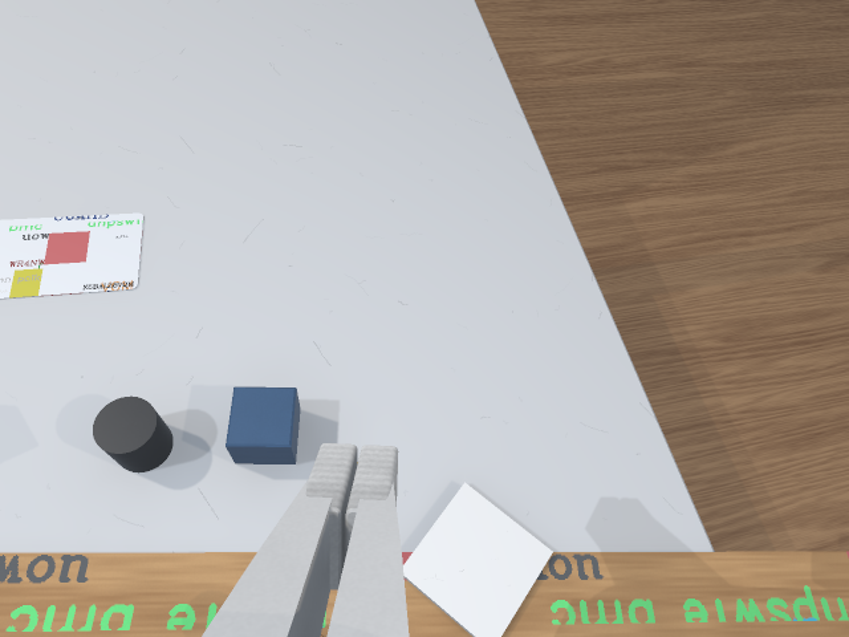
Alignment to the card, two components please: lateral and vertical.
Jog 19.0 centimetres left and 0.6 centimetres up.
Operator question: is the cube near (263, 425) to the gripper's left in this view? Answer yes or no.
Yes
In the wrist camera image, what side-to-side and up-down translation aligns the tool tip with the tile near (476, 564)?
Roughly 3.6 centimetres right and 11.6 centimetres down.
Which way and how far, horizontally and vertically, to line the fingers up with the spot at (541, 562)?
6.6 centimetres right and 11.7 centimetres down.
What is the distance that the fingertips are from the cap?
17.3 centimetres from the fingertips.
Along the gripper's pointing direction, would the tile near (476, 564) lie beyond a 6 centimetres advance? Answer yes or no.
Yes
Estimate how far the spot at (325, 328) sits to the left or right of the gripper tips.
About 4.5 centimetres left.
